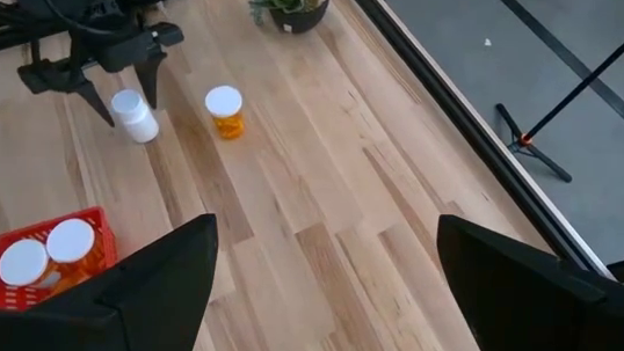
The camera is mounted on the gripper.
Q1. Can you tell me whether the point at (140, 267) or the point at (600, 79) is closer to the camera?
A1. The point at (140, 267) is closer.

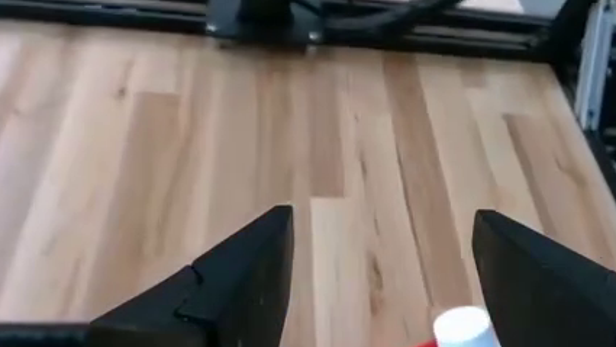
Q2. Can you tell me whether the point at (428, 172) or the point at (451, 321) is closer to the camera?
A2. The point at (451, 321) is closer.

